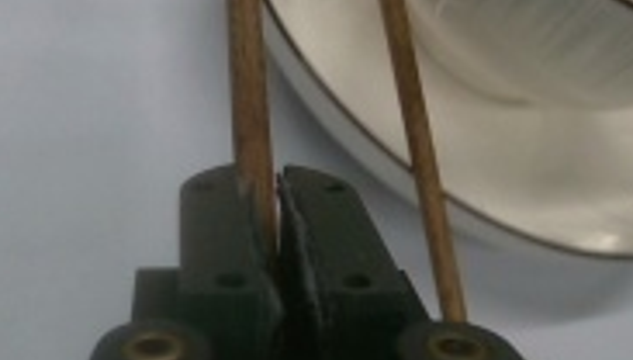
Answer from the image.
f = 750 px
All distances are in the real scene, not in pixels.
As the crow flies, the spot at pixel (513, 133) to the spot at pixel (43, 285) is 15.9 cm.
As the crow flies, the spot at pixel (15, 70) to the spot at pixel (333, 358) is 13.8 cm.
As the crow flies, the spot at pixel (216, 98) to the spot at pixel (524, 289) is 10.3 cm.
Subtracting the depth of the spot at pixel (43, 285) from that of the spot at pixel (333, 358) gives -8.0 cm.
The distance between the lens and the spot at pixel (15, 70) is 18.1 cm.
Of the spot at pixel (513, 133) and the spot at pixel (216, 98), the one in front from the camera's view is the spot at pixel (216, 98).
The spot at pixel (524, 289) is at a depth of 22.7 cm.
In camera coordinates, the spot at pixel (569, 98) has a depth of 21.9 cm.
